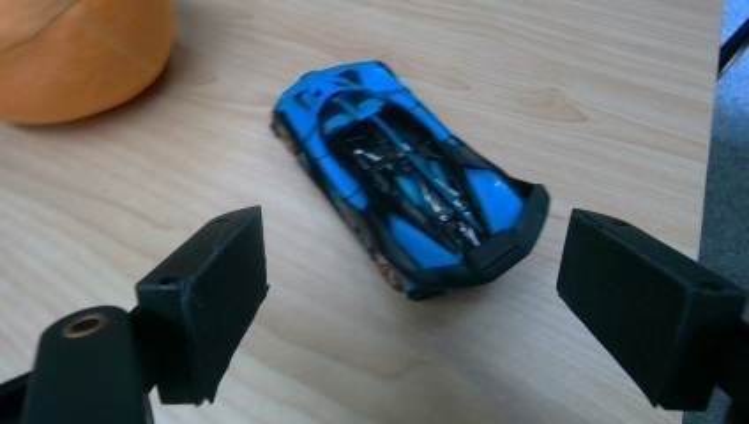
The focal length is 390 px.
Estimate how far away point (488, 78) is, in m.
0.232
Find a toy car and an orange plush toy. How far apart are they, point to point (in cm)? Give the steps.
Toy car: at (444, 218), depth ≈ 15.2 cm
Orange plush toy: at (83, 48), depth ≈ 17.3 cm
Offset across the image ≈ 17.7 cm
Depth offset = 17.3 − 15.2 = 2.1 cm
Total distance = √(offset across the image² + depth offset²) = √(17.7² + 2.1²) = 17.8 cm
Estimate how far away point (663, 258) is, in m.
0.069
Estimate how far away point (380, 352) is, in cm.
15.4
